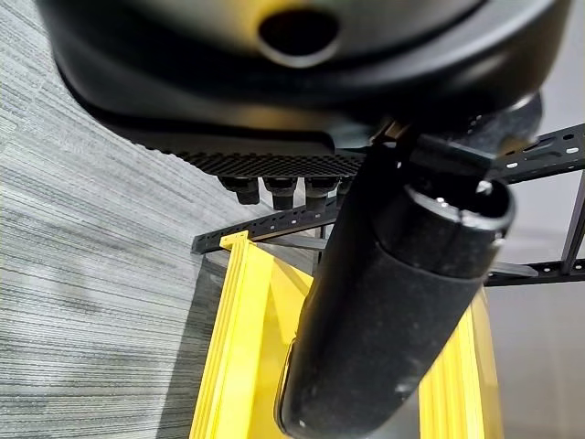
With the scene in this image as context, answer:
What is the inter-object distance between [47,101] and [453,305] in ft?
2.363

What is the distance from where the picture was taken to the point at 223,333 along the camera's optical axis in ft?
1.691

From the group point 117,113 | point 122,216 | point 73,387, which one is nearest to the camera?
point 117,113

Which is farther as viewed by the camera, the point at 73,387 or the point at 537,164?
the point at 73,387

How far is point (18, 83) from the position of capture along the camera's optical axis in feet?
1.536

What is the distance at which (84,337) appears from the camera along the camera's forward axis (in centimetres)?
49.4

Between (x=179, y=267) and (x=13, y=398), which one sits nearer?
(x=13, y=398)

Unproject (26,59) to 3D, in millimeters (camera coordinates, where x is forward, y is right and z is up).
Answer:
(480, -507, 310)

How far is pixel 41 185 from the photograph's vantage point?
1.561ft

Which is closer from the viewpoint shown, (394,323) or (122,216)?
(394,323)

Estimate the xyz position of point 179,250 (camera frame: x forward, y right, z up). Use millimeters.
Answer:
(655, -300, -47)

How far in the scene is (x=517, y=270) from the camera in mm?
678

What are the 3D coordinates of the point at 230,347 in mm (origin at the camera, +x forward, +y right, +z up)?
(506, -137, -215)

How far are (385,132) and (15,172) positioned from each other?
0.643 meters

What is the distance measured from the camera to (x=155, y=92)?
49 mm

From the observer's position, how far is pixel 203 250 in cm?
65.2

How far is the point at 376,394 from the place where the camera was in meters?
0.081

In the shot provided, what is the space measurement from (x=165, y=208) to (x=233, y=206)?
198 millimetres

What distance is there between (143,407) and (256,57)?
714 mm

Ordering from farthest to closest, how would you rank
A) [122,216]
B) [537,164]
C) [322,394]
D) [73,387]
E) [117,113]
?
[122,216] > [73,387] > [537,164] > [322,394] > [117,113]

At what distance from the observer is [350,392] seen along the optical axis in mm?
83

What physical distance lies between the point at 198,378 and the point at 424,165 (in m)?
0.740

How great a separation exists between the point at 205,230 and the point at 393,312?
0.708 m
